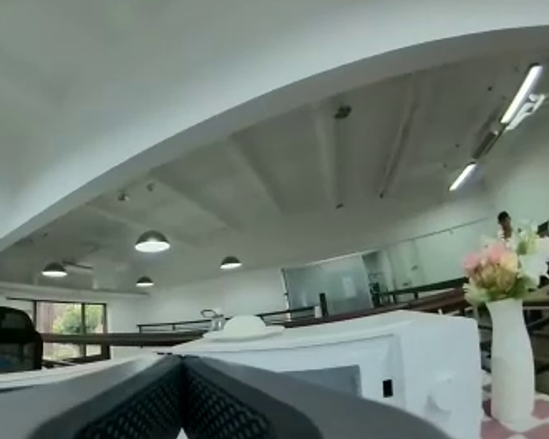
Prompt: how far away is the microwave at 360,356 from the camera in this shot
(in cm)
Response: 30.4cm

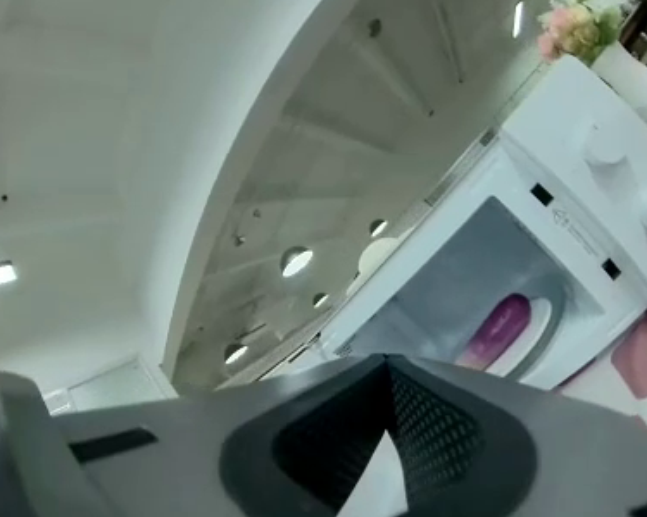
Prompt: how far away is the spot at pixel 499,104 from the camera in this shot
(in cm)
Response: 353.3cm

